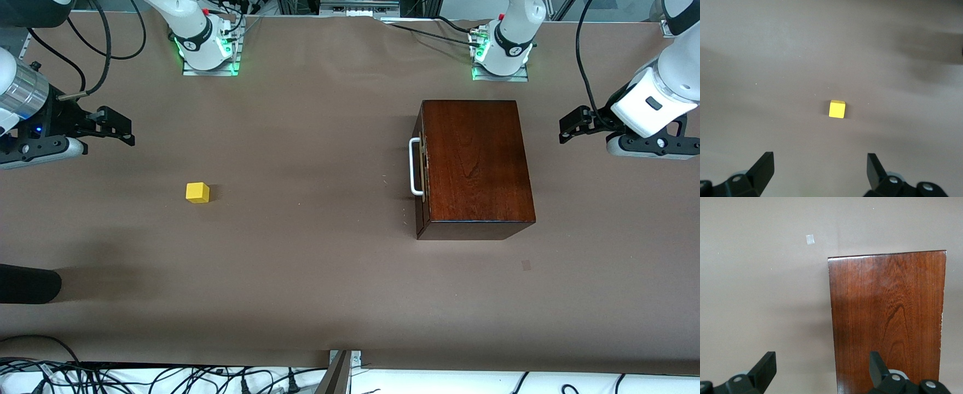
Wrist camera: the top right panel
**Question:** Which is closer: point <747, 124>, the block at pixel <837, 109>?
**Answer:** the block at pixel <837, 109>

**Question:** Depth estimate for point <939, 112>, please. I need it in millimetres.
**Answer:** around 556 mm

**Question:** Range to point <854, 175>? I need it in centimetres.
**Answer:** around 62.3 cm

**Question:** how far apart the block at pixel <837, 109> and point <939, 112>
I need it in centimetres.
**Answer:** around 36.5 cm

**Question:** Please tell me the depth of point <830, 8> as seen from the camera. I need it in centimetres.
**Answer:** around 51.4 cm

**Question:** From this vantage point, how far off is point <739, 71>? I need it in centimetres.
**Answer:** around 57.1 cm

